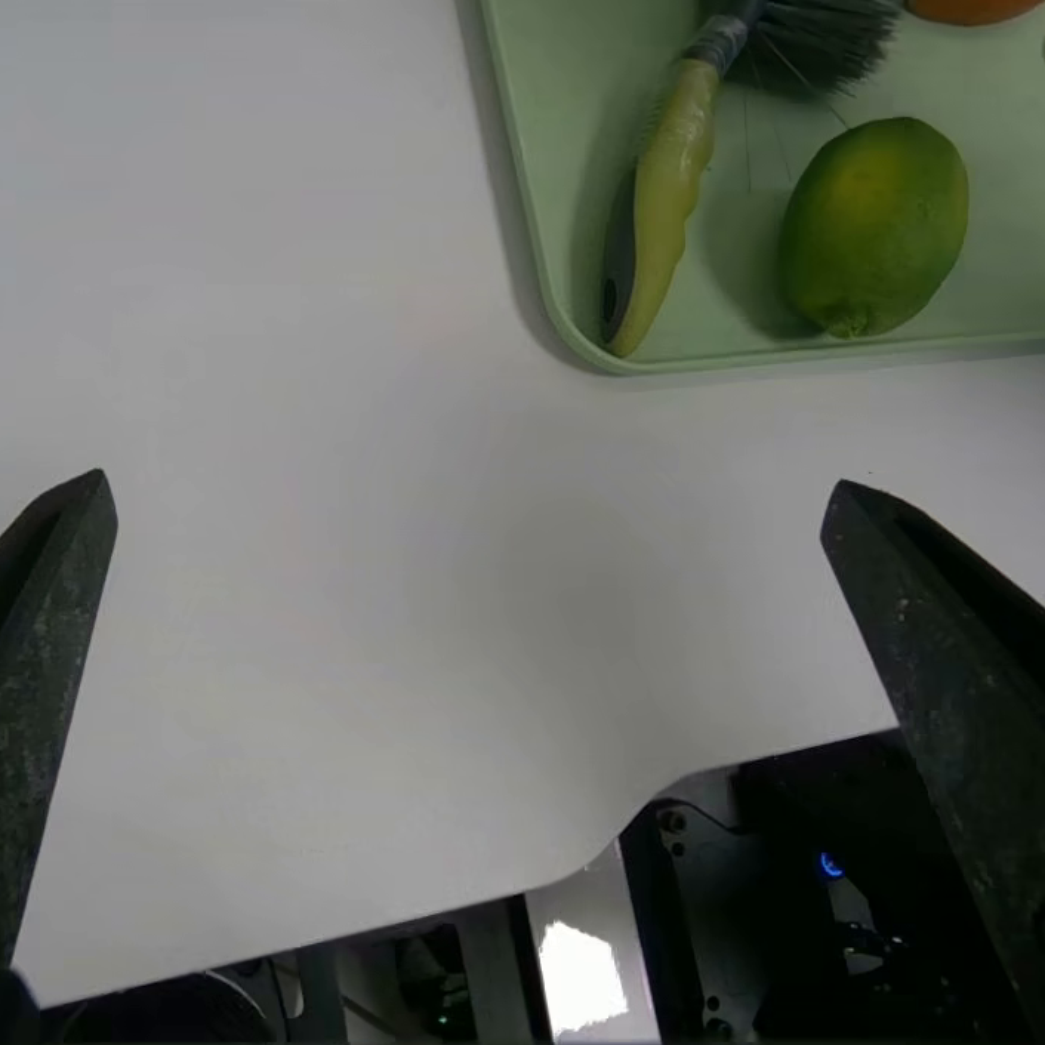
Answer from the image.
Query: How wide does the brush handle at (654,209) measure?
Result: roughly 26 millimeters
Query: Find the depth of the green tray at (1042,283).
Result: roughly 415 millimeters
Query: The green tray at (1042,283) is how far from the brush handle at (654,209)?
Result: roughly 207 millimeters
